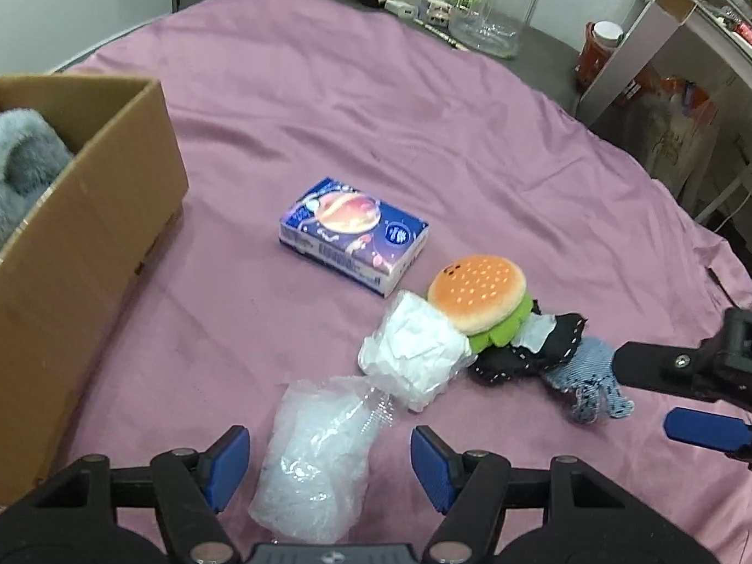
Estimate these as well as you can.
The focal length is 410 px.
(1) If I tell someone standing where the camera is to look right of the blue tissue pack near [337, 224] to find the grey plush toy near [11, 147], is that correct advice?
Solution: no
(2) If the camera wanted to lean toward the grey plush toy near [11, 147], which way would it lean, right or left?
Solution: left
